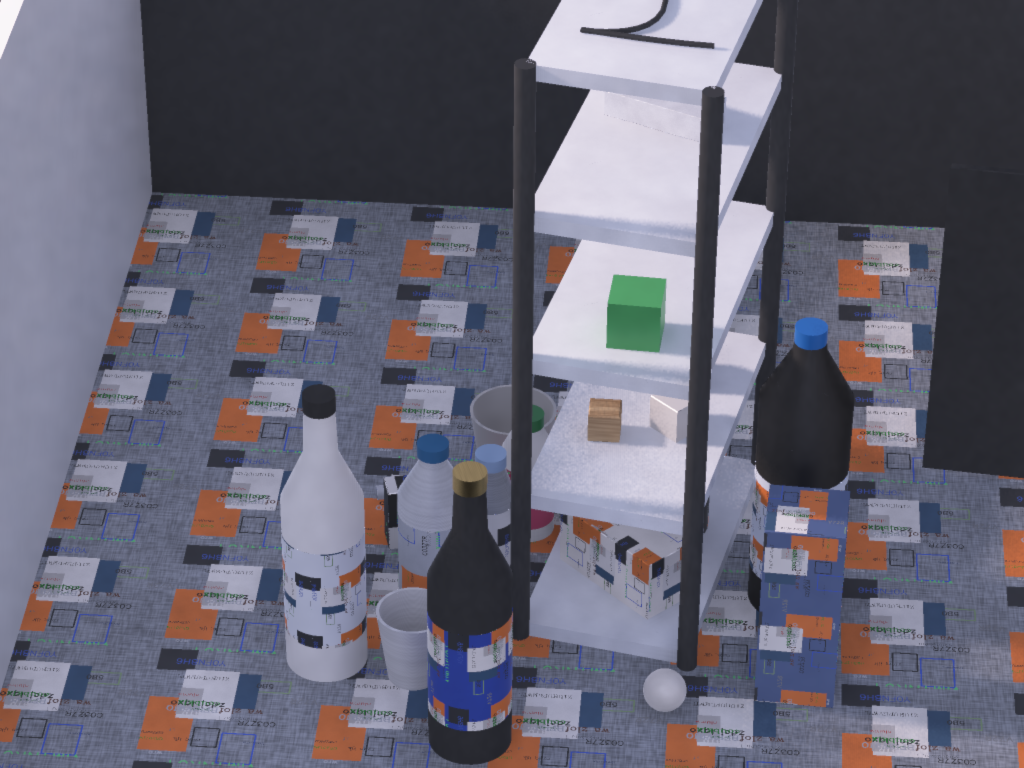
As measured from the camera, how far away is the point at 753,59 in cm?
372.0

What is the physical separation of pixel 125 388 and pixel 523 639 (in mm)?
581

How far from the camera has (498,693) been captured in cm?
304.5

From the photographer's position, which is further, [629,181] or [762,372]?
[762,372]

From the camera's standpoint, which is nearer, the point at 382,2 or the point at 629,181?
the point at 629,181

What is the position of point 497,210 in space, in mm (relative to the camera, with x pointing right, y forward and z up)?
(-16, 3849, 195)

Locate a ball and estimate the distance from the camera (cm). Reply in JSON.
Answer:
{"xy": [664, 690], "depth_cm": 311.7}

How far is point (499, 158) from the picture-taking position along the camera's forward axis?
381.6 centimetres

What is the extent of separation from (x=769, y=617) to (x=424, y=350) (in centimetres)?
66.4

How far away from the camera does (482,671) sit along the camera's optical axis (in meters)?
3.020

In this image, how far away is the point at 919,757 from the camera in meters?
3.093

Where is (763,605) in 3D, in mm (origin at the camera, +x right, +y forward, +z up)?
(227, 3089, -200)

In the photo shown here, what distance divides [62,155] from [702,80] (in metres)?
0.765

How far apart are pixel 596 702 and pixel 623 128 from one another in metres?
0.529

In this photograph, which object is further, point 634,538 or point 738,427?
point 738,427

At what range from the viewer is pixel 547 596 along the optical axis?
3.255 meters

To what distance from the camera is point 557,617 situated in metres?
3.229

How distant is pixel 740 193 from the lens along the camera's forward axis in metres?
3.819
